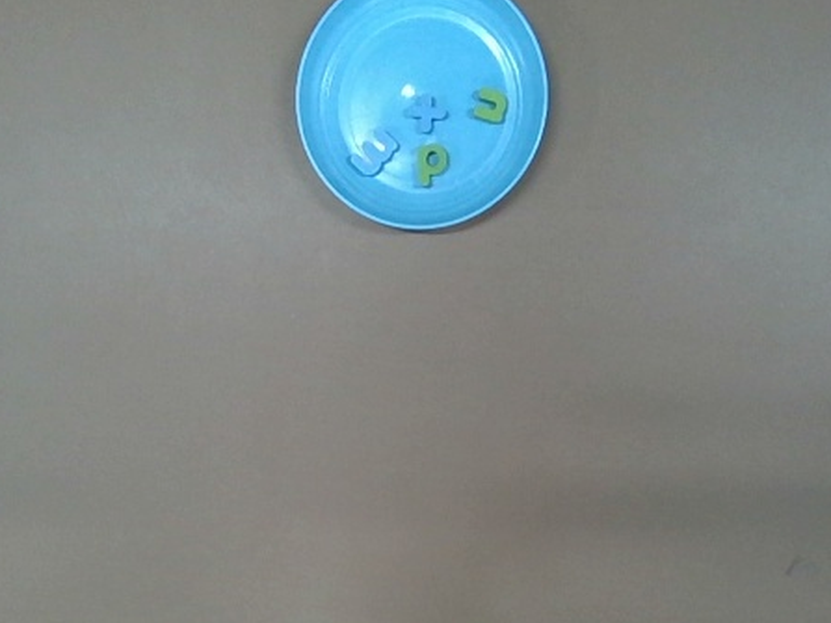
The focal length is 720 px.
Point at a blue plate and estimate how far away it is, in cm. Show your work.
Location: (422, 84)
Edges: (296, 97), (547, 97)
Apparent size = 547 - 296 = 251 px
Real size ≈ 19.9 cm
Depth = focal length × real size / apparent size = 720 × 19.9 / 251 = 57.1 cm
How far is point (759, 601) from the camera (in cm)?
65.1
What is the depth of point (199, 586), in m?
0.676
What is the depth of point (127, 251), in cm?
62.4
